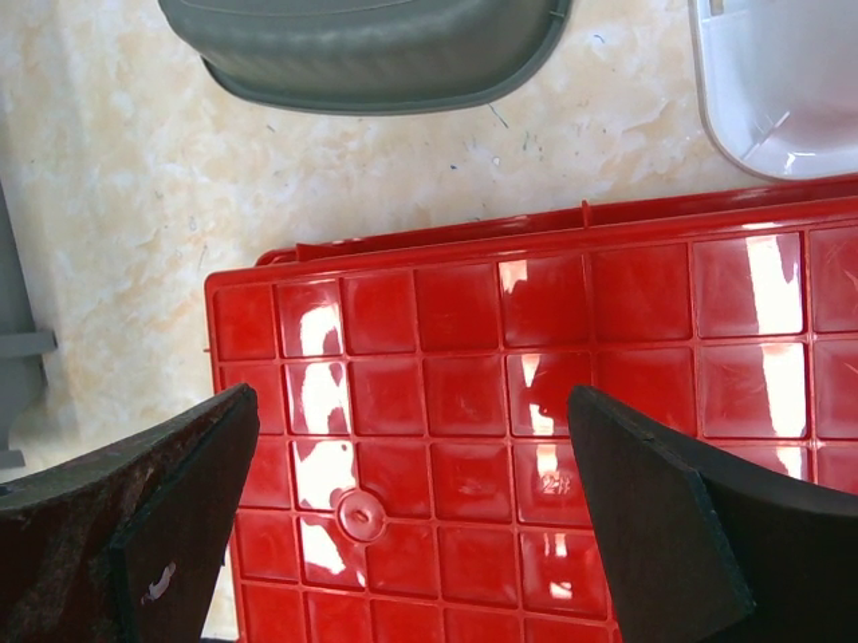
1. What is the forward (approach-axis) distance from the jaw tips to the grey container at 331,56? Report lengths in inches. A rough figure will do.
8 inches
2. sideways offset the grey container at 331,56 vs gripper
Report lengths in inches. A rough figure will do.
left: 2 inches
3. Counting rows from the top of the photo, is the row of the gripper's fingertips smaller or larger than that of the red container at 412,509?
smaller
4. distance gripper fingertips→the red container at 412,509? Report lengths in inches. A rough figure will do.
5 inches
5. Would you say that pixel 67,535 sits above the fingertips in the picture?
no
